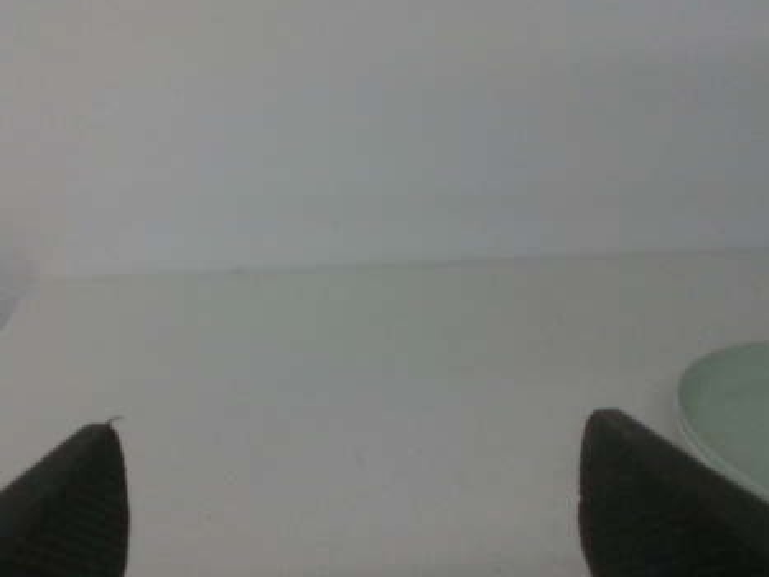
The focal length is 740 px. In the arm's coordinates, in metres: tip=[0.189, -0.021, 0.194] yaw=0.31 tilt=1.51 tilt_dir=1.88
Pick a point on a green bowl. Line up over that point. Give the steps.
Green bowl: pixel (766, 398)
Going straight down, the gripper lands: below the image
Error right in the image ≈ 0.264 m
Error up in the image ≈ 0.282 m
Image right, in the arm's axes = (cos(yaw), sin(yaw)) = (cos(0.31), sin(0.31)) = (0.952, 0.305)
Image up, in the arm's axes = (-sin(yaw), cos(yaw)) = (-0.305, 0.952)
Move = error right · image right + error up · image up = 0.264 · (0.952, 0.305) + 0.282 · (-0.305, 0.952) = (0.165, 0.349) m
New position = tip + move = (0.189, -0.021) + (0.165, 0.349) = (0.354, 0.328) m
Distance to move = √(0.165² + 0.349²) = 0.386 m
Lined up already (within 0.02 m)? 0.386 ≥ 0.02, so no
